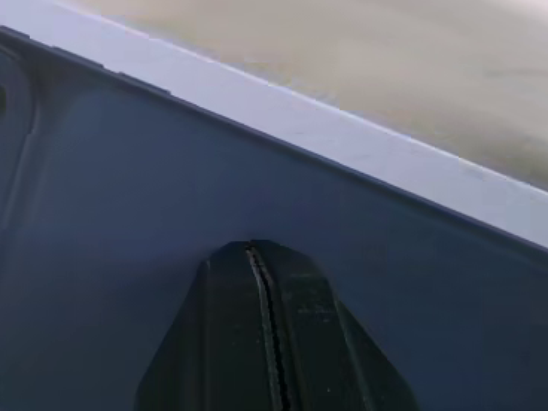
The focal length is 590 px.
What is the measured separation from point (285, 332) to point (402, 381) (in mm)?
15

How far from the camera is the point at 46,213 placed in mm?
103

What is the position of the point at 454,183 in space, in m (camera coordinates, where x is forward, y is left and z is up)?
(0.101, -0.029, 0.004)

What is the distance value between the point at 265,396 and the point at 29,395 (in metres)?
0.064

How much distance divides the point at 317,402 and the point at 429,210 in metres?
0.048

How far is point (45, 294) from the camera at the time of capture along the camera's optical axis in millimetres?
104

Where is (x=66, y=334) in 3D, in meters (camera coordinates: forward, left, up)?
(0.103, 0.038, -0.024)

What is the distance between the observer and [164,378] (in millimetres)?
66

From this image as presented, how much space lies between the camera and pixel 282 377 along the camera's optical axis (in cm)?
6.5

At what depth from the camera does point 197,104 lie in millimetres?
101

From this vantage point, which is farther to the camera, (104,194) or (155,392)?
(104,194)

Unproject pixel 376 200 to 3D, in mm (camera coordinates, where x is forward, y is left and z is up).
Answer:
(100, -17, 1)

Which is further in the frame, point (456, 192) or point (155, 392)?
point (456, 192)

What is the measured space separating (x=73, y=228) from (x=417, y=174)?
6.0cm

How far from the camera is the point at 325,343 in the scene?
69mm

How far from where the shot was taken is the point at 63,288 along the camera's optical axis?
0.339 feet

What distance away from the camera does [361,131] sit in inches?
3.97

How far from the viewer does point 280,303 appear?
7.5 cm

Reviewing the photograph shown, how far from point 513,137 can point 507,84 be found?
1.80 inches

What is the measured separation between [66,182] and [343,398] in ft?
0.211
